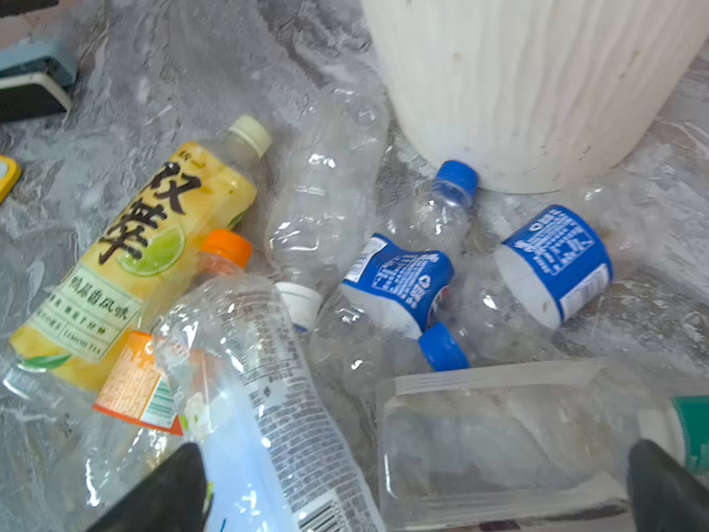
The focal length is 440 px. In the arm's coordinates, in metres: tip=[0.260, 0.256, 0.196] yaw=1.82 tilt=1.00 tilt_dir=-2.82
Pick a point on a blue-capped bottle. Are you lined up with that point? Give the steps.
Blue-capped bottle: pixel (521, 287)
Where the gripper would land if lowered straight down: (449, 481)
Error right in the picture ~ 0.048 m
Error up in the picture ~ 0.089 m
Picture right, in the arm's axes = (cos(yaw), sin(yaw)) = (cos(1.82), sin(1.82)) = (-0.247, 0.969)
Picture up, in the arm's axes = (-sin(yaw), cos(yaw)) = (-0.969, -0.247)
Move = error right * picture right + error up * picture up = 0.048 * (-0.247, 0.969) + 0.089 * (-0.969, -0.247) = (-0.098, 0.025) m
Goal = tip + move = (0.260, 0.256) + (-0.098, 0.025) = (0.162, 0.281) m
Distance to move = sqrt((-0.098)**2 + 0.025**2) = 0.101 m
Lined up (within 0.02 m)? 0.101 >= 0.02, so no
